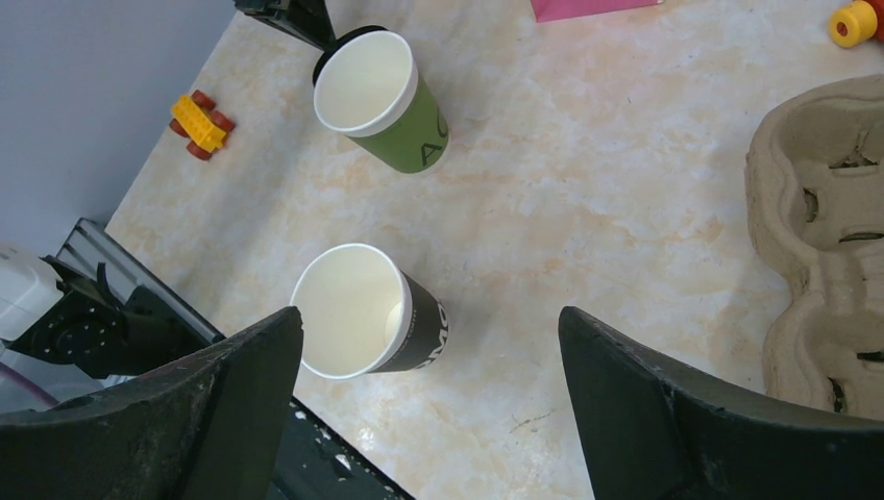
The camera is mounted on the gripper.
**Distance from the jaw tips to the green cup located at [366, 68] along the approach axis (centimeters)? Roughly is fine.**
28

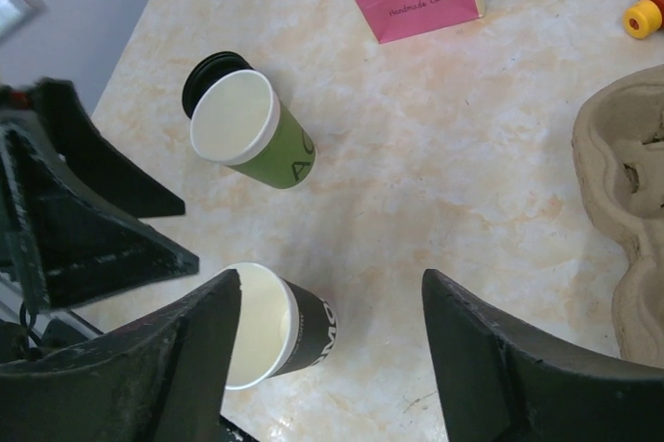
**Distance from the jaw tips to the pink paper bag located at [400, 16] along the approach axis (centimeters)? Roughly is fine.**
34

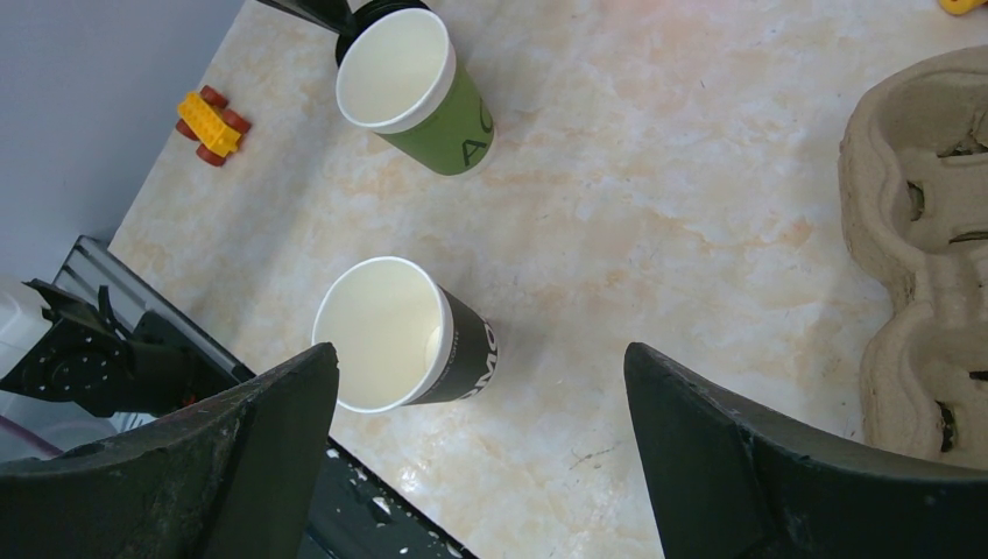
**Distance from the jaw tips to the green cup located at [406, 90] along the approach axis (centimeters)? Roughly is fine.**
26

